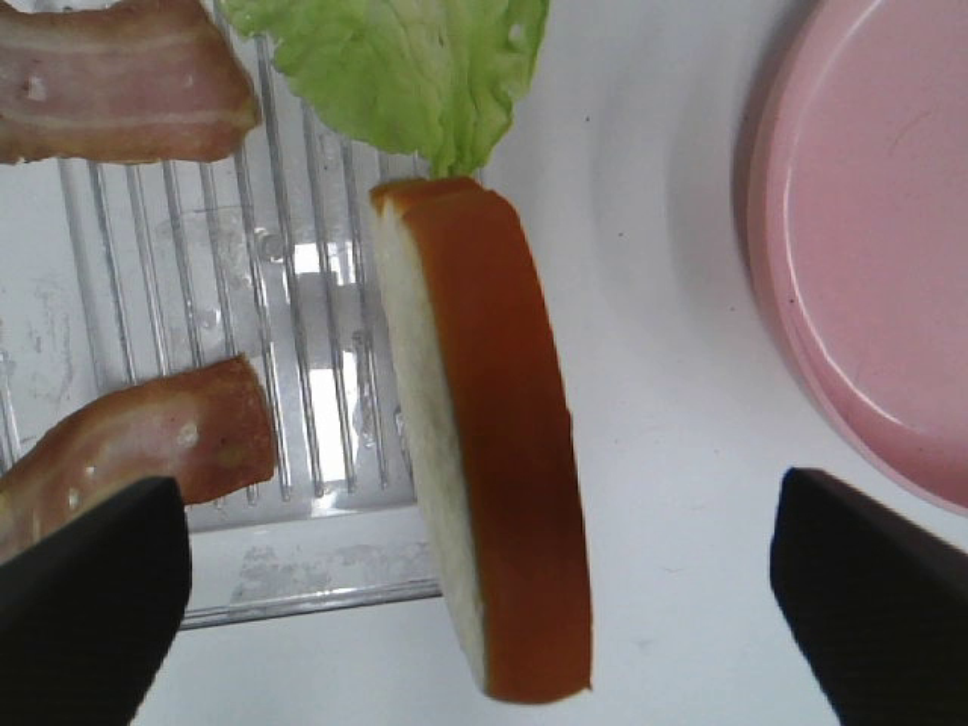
For someone behind the camera facing the same way, is the plate located at (858, 180) on their right-hand side? Yes
The bacon strip located at (197, 427) would fall on which page of a book spread, right or left, if the image is printed as-is? Left
If a marble started at the bacon strip located at (197, 427) and rolled straight toward the right edge of the photo, would it cross the photo's centre line? Yes
Scanning sideways across the image, starting from which edge, left or right, would the plate located at (858, 180) turn up sooner? Right
